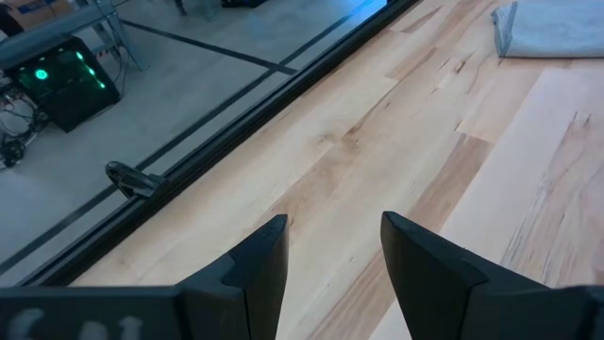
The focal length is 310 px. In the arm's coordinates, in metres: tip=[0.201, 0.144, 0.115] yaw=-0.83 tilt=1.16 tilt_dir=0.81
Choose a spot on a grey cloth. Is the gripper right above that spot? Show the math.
Grey cloth: pixel (544, 28)
Where the gripper would land: below the picture
Error right in the picture ≈ 0.272 m
Error up in the picture ≈ 0.327 m
Picture right, in the arm's axes = (cos(yaw), sin(yaw)) = (cos(-0.83), sin(-0.83)) = (0.675, -0.738)
Picture up, in the arm's axes = (-sin(yaw), cos(yaw)) = (0.738, 0.675)
Move = error right * picture right + error up * picture up = 0.272 * (0.675, -0.738) + 0.327 * (0.738, 0.675) = (0.425, 0.020) m
Goal = tip + move = (0.201, 0.144) + (0.425, 0.020) = (0.626, 0.164) m
Distance to move = sqrt(0.425^2 + 0.020^2) = 0.425 m
Lined up (within 0.02 m)? 0.425 >= 0.02, so no
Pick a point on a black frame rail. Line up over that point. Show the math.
Black frame rail: pixel (61, 269)
Where the gripper would land: below the picture
Error right in the picture ≈ -0.243 m
Error up in the picture ≈ 0.063 m
Picture right, in the arm's axes = (cos(yaw), sin(yaw)) = (cos(-0.83), sin(-0.83)) = (0.675, -0.738)
Picture up, in the arm's axes = (-sin(yaw), cos(yaw)) = (0.738, 0.675)
Move = error right * picture right + error up * picture up = -0.243 * (0.675, -0.738) + 0.063 * (0.738, 0.675) = (-0.118, 0.222) m
Goal = tip + move = (0.201, 0.144) + (-0.118, 0.222) = (0.083, 0.366) m
Distance to move = sqrt((-0.118)^2 + 0.222^2) = 0.251 m
Lined up before the move (within 0.02 m)? 0.251 >= 0.02, so no
